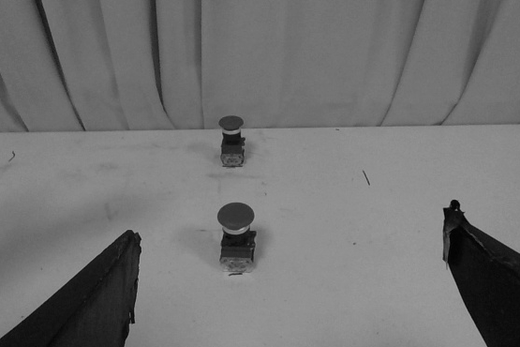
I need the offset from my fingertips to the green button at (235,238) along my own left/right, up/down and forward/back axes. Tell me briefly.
Roughly 2.0cm left, 20.4cm down and 21.1cm forward.
